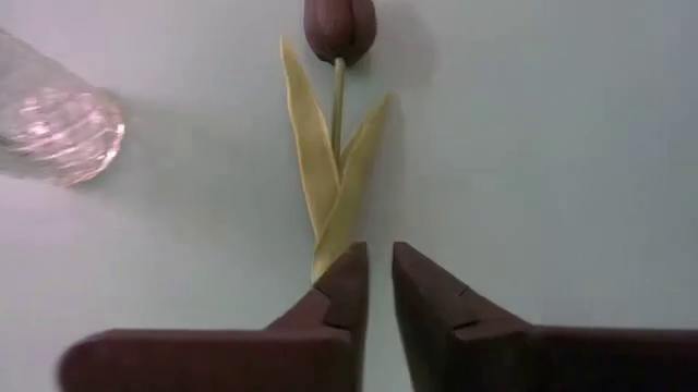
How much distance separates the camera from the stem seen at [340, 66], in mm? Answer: Around 178 mm.
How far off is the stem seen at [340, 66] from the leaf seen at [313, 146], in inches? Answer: Roughly 1.7 in in a straight line.
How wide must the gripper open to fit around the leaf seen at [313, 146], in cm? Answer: I'd put it at 1.7 cm.
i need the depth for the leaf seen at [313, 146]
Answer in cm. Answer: About 17.5 cm.
